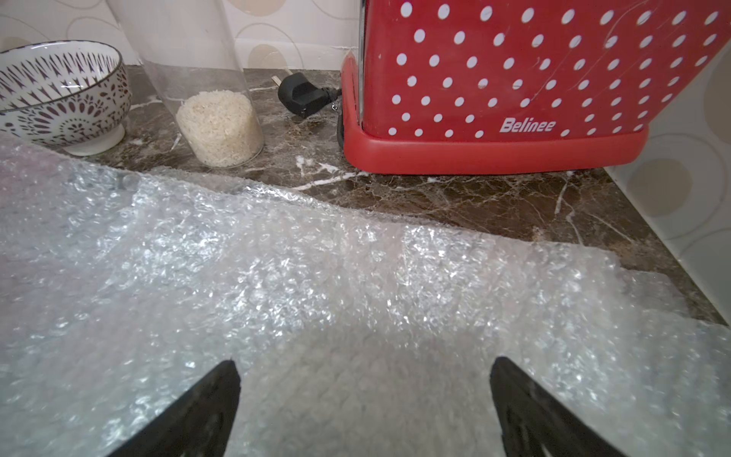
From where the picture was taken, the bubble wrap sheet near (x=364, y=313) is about 5.0 inches away.
